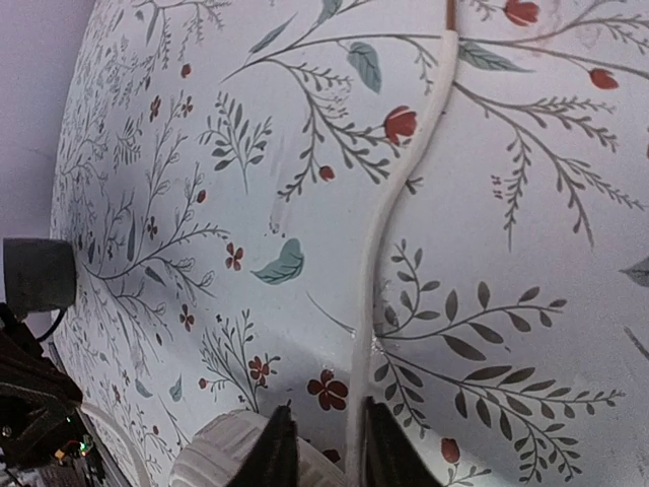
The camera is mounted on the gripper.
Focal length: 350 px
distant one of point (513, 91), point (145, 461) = point (145, 461)
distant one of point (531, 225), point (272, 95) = point (272, 95)
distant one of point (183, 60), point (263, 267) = point (183, 60)
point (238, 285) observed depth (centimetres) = 14.4
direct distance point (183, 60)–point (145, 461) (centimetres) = 31.6
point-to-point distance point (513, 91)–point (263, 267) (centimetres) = 10.7
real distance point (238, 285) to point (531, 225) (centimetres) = 11.4
